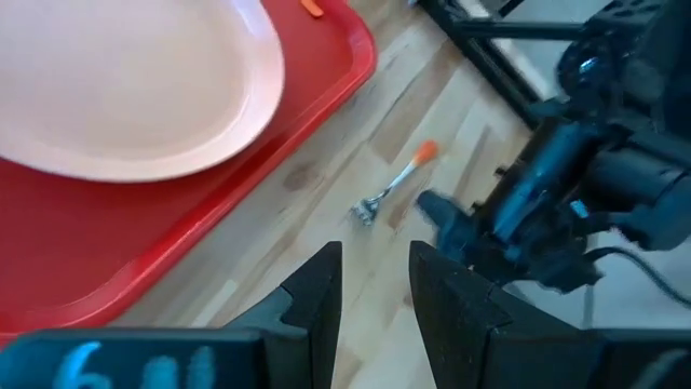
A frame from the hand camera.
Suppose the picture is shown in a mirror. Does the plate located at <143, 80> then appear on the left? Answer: No
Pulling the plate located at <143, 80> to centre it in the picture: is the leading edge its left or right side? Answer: Right
